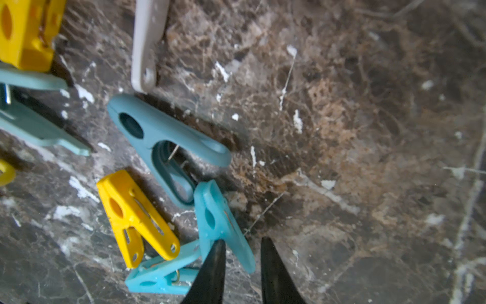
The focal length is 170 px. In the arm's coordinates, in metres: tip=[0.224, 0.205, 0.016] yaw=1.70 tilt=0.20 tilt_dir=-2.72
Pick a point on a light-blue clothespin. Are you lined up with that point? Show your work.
Light-blue clothespin: at (218, 218)
Going straight down, the gripper lands at: (243, 248)
Error right in the image ~ -0.012 m
Error up in the image ~ 0.021 m
Image right, in the arm's axes = (cos(yaw), sin(yaw)) = (cos(1.70), sin(1.70)) = (-0.129, 0.992)
Image up, in the arm's axes = (-sin(yaw), cos(yaw)) = (-0.992, -0.129)
Move = error right * image right + error up * image up = -0.012 * (-0.129, 0.992) + 0.021 * (-0.992, -0.129) = (-0.019, -0.015) m
Target = tip + move = (0.224, 0.205) + (-0.019, -0.015) = (0.205, 0.190) m
Distance to move = sqrt((-0.019)**2 + (-0.015)**2) = 0.024 m
Lined up (within 0.02 m)? 0.024 >= 0.02, so no
